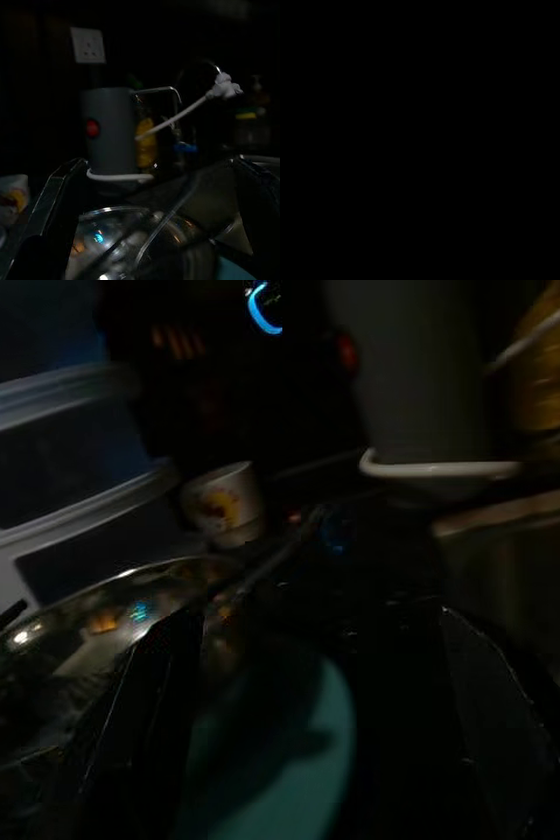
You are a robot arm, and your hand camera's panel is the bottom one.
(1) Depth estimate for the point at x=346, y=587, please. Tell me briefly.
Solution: About 35.4cm from the camera.
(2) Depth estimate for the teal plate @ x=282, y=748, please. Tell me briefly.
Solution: About 19.4cm from the camera.
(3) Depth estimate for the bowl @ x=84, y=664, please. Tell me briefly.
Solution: About 25.7cm from the camera.
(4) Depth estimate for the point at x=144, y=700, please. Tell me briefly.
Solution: About 7.5cm from the camera.
